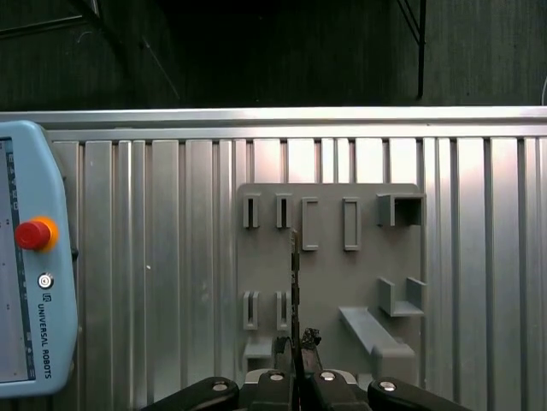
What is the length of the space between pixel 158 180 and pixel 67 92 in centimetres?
110.0

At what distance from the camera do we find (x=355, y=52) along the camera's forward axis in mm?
1194

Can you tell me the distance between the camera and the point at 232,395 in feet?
0.343

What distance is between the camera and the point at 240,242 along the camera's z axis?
38.6cm

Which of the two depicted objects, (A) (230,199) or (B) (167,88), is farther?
(B) (167,88)

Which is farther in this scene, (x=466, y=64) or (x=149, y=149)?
(x=466, y=64)

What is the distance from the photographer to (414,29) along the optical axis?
1.100 metres

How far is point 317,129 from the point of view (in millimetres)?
392

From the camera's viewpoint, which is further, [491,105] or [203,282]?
[491,105]

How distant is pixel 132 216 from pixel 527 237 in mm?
458

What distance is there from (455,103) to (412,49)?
0.810 ft

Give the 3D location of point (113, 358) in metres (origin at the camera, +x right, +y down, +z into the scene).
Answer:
(-0.186, 0.173, 0.392)

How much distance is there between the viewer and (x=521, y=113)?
0.391m

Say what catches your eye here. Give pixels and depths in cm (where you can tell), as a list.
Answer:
- teach pendant (30, 283): 35.3 cm
- ram (295, 274)
- grey holder plate (329, 258): 38.3 cm

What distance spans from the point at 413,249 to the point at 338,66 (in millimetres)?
982

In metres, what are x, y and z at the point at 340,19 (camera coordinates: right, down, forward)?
(0.243, -0.679, 1.198)

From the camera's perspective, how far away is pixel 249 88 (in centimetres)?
119.5

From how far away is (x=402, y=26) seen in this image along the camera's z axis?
1198 mm
